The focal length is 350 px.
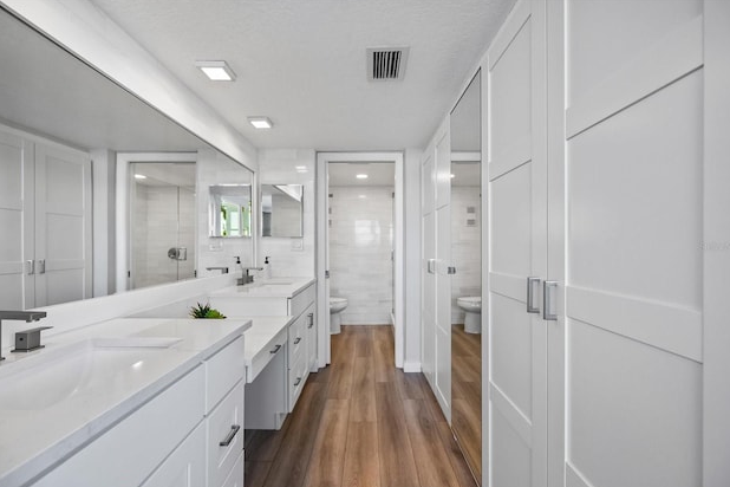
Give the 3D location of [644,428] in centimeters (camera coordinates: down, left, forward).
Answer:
(39, -60, 75)

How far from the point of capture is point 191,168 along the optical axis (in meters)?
2.32

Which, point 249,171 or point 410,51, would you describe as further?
point 249,171

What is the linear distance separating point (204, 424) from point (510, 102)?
1.63 metres

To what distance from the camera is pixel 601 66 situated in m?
0.87

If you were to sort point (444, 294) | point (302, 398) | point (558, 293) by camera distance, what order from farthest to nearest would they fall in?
1. point (302, 398)
2. point (444, 294)
3. point (558, 293)

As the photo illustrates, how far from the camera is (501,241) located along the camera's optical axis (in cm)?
153

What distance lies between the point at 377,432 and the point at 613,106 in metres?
2.33

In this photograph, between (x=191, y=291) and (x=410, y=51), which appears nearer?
(x=410, y=51)

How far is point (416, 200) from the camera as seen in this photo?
3.70 meters

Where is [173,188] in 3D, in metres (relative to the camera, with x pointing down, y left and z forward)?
(-0.33, 1.14, 2.12)

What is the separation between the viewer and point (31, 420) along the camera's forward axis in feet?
2.17

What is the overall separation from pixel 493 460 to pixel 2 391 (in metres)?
1.80

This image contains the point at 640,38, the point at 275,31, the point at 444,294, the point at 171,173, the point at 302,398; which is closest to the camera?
the point at 640,38

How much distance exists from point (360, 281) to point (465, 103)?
3.83m

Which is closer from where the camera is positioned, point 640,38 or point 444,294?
point 640,38

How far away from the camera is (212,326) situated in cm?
146

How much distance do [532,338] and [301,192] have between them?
287 cm

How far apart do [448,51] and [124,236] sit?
6.05 feet

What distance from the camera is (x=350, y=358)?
405 centimetres

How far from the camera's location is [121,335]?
1394mm

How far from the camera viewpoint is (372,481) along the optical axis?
190 centimetres

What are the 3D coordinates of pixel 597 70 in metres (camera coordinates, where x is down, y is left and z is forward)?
(-0.43, -0.58, 0.89)
